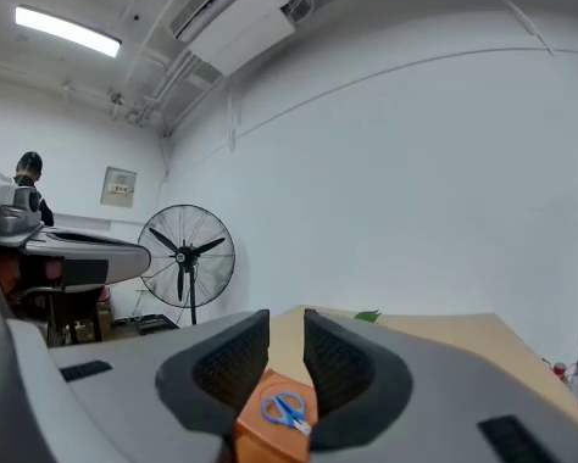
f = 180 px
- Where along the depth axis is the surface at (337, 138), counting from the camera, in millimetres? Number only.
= 989
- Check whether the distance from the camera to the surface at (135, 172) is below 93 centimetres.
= Nope.
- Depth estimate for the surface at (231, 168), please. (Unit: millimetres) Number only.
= 1528
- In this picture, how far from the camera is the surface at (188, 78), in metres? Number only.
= 1.585
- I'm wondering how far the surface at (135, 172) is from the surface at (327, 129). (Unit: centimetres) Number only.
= 264.4
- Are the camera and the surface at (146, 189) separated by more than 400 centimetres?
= Nope.
